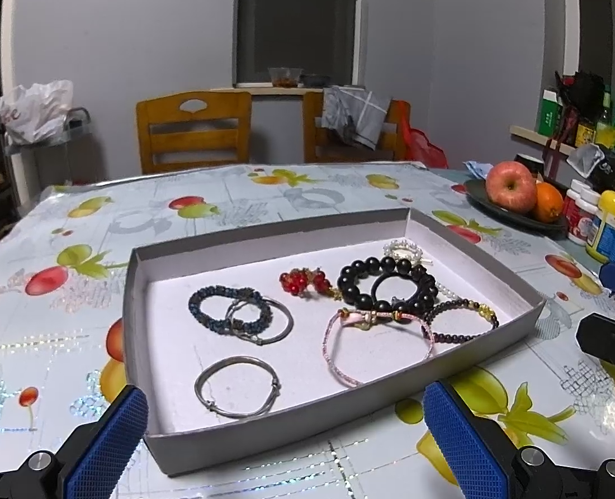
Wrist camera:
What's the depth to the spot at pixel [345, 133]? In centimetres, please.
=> 120.8 centimetres.
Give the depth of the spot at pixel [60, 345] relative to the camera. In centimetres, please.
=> 20.4 centimetres.
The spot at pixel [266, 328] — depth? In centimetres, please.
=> 24.0 centimetres.
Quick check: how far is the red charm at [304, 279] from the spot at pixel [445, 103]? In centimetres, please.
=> 140.9 centimetres.
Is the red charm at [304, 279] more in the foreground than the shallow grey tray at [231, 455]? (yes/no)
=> No.
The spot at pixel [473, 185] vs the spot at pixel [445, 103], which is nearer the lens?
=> The spot at pixel [473, 185].
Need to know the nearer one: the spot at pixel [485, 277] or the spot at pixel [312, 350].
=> The spot at pixel [312, 350].
